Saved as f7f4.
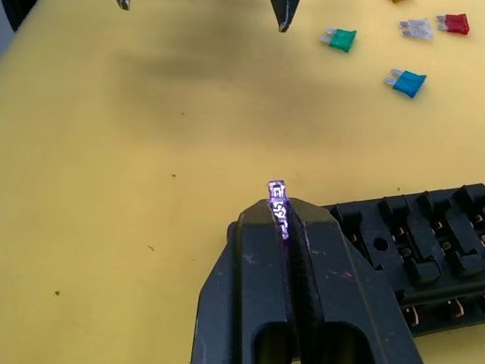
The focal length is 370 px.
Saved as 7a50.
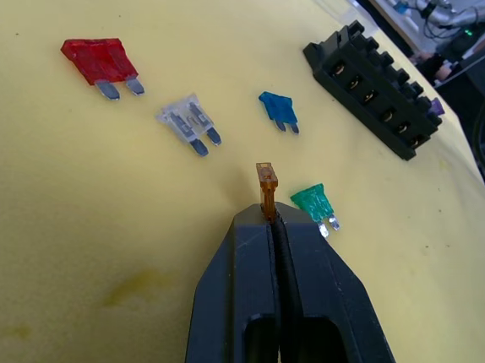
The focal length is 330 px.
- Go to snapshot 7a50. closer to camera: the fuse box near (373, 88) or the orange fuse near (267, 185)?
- The orange fuse
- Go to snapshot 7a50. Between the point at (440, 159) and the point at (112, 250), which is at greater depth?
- The point at (440, 159)
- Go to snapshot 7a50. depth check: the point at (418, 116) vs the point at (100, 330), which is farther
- The point at (418, 116)
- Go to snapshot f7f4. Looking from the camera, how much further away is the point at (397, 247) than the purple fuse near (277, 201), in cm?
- About 3.2 cm
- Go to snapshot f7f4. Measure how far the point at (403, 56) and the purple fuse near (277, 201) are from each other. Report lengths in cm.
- About 17.4 cm
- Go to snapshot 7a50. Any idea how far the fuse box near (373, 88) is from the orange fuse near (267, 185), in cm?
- About 16.1 cm
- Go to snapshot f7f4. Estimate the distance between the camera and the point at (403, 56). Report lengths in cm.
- About 22.3 cm
